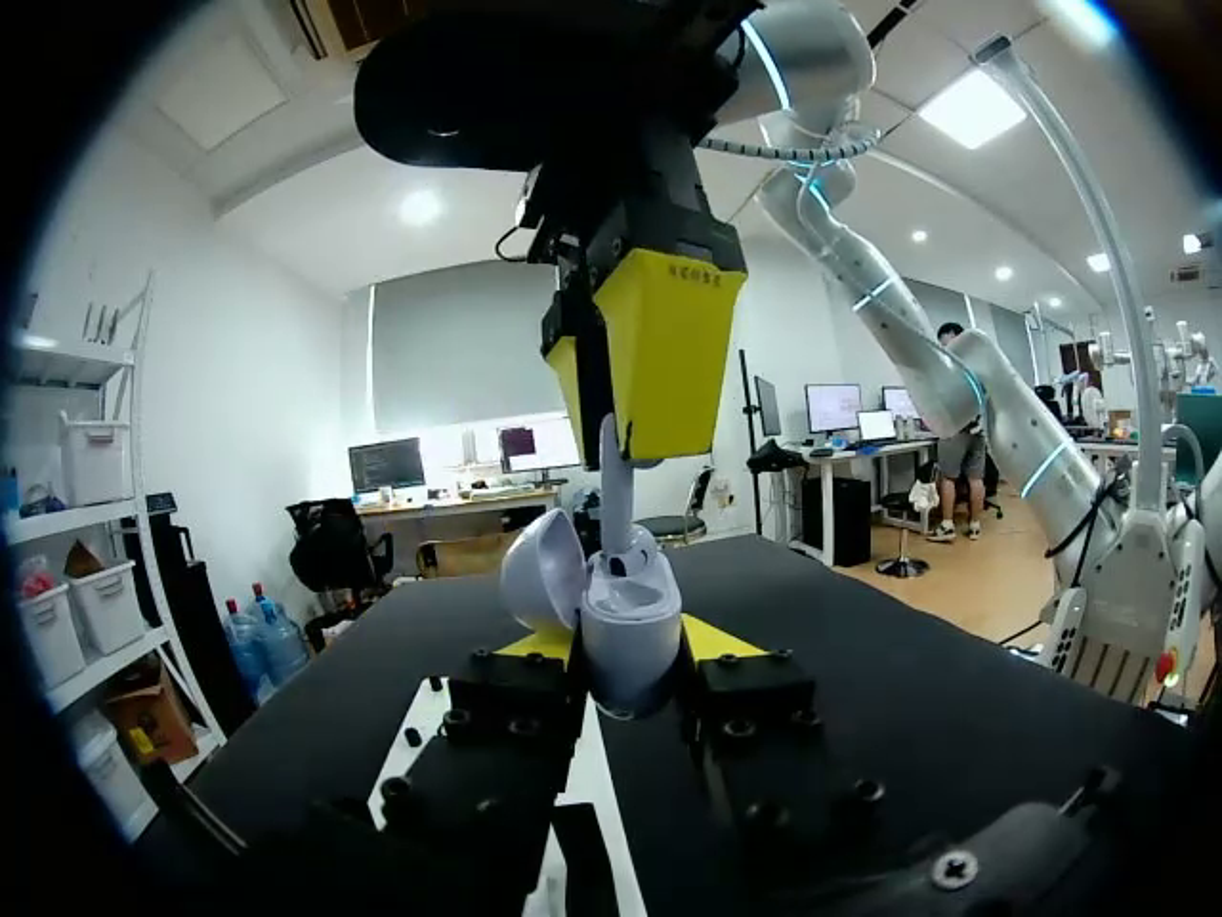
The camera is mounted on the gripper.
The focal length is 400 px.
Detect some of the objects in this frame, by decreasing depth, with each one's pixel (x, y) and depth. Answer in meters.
computer monitor: [896, 400], 2.951 m
computer monitor: [550, 444], 2.647 m
computer monitor: [831, 407], 2.588 m
computer monitor: [873, 425], 2.489 m
computer monitor: [375, 467], 2.363 m
computer monitor: [766, 394], 2.286 m
white desk: [547, 497], 2.193 m
white desk: [825, 465], 2.188 m
black computer tower: [850, 495], 2.157 m
black office chair: [902, 566], 1.890 m
black office chair: [667, 530], 1.715 m
black office chair: [331, 551], 1.556 m

